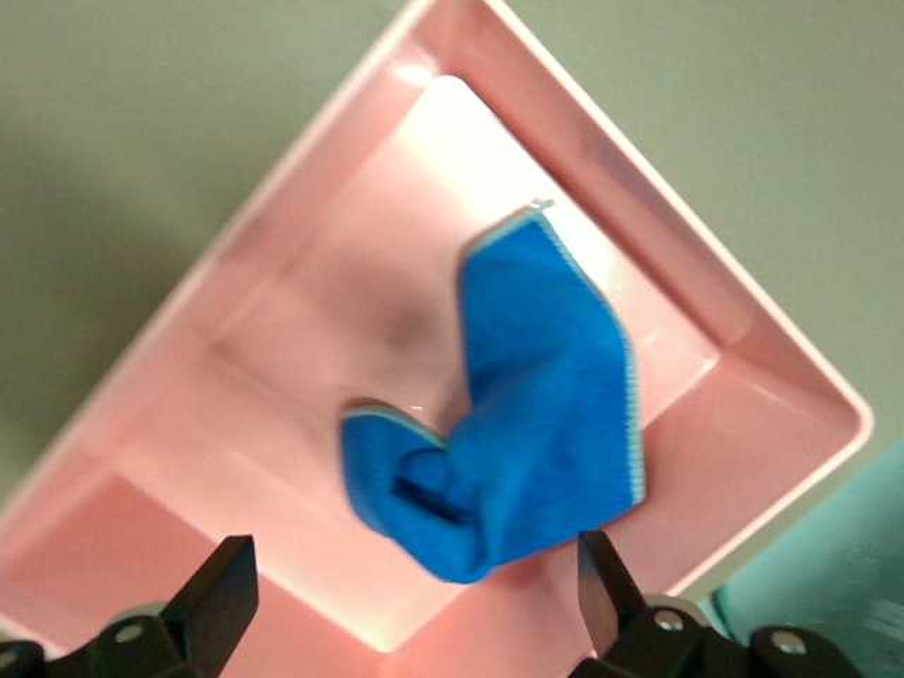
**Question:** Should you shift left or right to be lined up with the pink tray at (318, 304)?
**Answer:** left

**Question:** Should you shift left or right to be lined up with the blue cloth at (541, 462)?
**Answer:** right

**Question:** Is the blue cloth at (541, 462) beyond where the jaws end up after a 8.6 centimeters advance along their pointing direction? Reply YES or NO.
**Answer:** YES

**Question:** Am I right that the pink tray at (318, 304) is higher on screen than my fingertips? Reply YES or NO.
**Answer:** YES

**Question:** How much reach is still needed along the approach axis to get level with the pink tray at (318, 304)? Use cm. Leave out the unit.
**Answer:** 14.8

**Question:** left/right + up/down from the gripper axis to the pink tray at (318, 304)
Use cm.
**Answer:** left: 6.3 / up: 6.4

